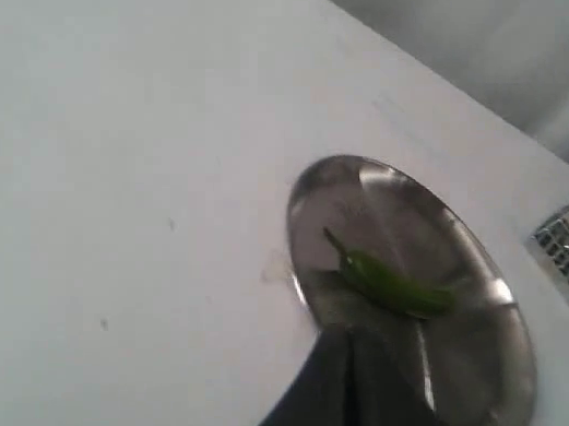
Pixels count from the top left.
I want to know how far the pepper is from the camera. I need it in cm. 36.1 cm.
Looking down from my wrist, is the pepper off to my left? Return a boolean. False
